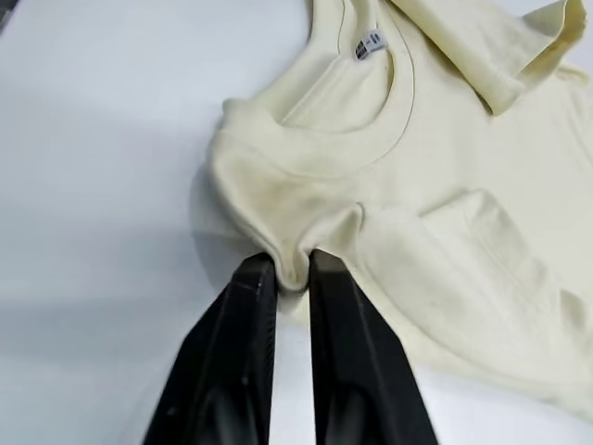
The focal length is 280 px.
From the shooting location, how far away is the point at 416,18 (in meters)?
0.170

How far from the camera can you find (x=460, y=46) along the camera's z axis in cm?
17.4

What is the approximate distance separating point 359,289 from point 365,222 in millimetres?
55

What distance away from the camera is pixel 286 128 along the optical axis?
0.117m

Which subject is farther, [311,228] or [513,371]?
[513,371]

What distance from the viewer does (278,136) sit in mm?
113

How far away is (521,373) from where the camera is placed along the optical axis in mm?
149

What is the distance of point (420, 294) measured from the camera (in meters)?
0.131

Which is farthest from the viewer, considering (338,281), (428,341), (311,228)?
(428,341)

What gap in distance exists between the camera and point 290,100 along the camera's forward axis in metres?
0.124

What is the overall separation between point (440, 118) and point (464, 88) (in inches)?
1.53

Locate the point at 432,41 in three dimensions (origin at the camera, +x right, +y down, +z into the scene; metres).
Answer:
(0.087, -0.125, 0.179)

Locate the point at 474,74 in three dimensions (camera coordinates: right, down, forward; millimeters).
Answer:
(114, -104, 179)

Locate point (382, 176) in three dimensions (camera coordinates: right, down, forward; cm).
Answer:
(4.1, -2.9, 13.4)

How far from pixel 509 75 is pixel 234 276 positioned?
21.9cm

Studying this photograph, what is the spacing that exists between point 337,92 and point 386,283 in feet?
0.304

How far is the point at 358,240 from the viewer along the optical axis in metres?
0.118

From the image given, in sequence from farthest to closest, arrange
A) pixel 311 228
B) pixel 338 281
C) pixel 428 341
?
pixel 428 341 → pixel 311 228 → pixel 338 281

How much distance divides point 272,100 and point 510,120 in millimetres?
177

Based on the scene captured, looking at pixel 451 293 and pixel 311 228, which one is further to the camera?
pixel 451 293

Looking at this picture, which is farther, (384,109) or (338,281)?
(384,109)

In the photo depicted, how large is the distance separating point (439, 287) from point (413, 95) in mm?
109

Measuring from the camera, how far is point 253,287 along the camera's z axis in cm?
7.1
